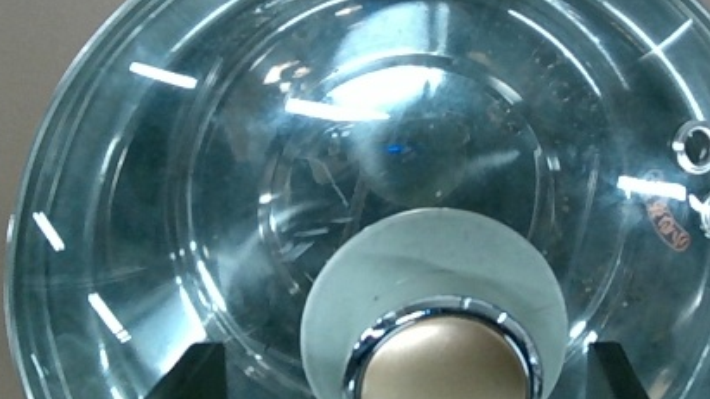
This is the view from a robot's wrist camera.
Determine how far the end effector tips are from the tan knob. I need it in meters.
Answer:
0.025 meters
